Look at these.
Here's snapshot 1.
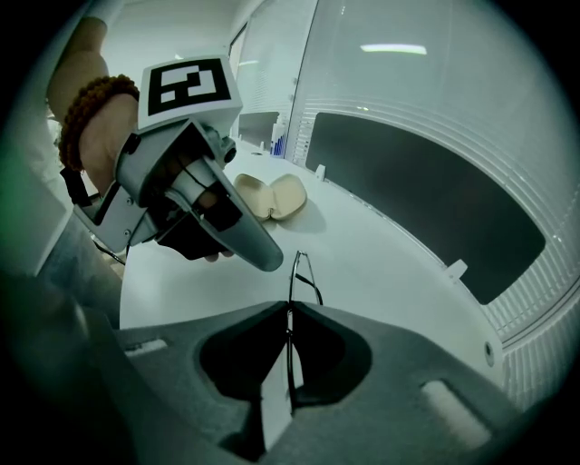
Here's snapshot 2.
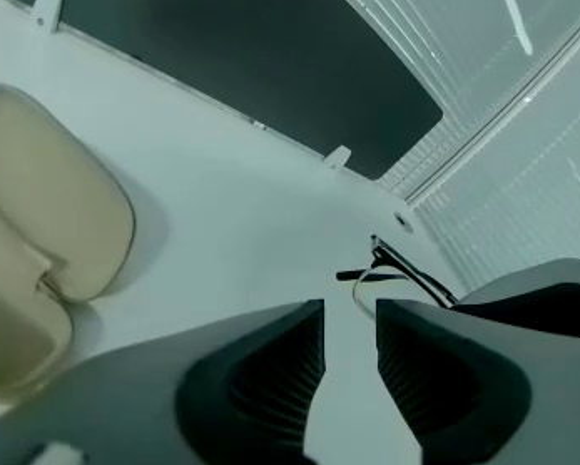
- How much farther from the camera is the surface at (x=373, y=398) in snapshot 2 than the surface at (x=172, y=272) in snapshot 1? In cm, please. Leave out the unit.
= 8.1
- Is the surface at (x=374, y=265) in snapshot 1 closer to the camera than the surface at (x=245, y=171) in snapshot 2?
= Yep
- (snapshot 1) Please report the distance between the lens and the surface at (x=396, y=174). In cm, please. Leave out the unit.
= 30.2
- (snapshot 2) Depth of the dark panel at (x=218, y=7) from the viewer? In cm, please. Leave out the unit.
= 25.1
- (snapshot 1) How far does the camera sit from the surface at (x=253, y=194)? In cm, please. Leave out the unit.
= 31.0
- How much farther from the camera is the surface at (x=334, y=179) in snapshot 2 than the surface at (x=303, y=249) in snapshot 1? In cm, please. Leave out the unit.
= 26.9
